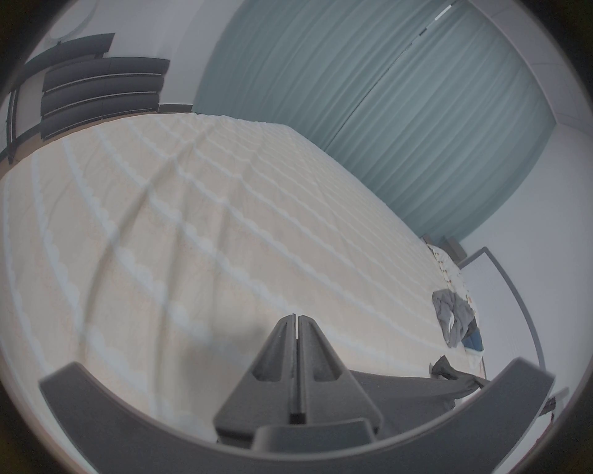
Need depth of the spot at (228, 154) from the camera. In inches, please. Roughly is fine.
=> That's 13in.
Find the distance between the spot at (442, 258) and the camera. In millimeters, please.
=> Approximately 1005mm.
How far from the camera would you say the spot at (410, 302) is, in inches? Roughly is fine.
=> Around 15in.
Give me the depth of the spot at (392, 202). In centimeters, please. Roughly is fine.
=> Approximately 137cm.
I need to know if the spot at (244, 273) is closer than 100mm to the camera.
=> no
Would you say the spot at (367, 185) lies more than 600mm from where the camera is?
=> yes
